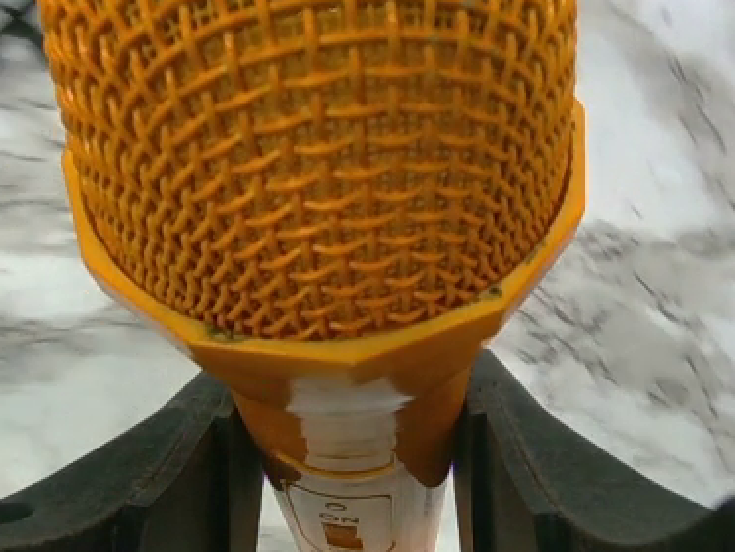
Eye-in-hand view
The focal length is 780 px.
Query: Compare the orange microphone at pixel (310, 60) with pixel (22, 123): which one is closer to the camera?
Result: the orange microphone at pixel (310, 60)
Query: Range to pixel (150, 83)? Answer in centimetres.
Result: 6.5 cm
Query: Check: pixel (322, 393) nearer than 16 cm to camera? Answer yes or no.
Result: yes
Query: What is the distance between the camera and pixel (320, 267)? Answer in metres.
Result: 0.072 m
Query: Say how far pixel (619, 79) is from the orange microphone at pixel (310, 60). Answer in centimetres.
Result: 27.1 cm
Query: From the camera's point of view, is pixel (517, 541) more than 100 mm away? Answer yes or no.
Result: no
